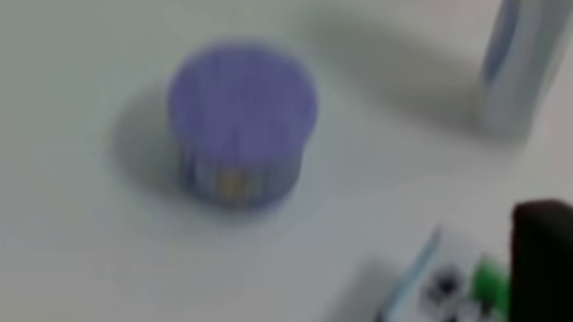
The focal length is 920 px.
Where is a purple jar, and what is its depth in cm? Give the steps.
Position in the image: (242, 107)
Edges: (243, 43), (243, 205)
Apparent size = 205 - 43 = 162 px
Real size ≈ 8.6 cm
Depth = focal length * real size / apparent size = 920 * 8.6 / 162 = 48.8 cm
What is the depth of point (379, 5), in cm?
61.0
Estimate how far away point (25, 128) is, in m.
0.543
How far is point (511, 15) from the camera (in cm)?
47.7
